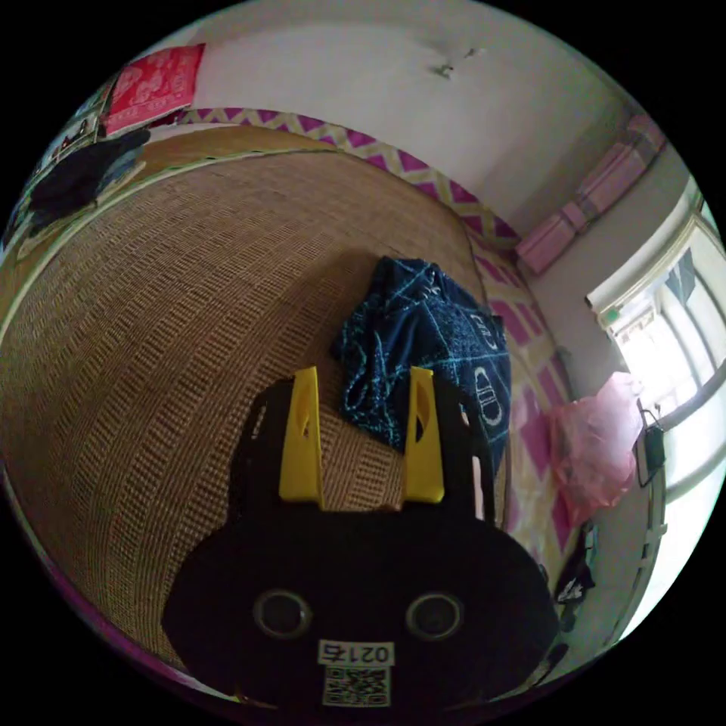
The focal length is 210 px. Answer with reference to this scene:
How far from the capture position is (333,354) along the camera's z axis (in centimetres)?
21.8

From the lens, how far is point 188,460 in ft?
0.39

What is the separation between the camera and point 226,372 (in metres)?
0.16
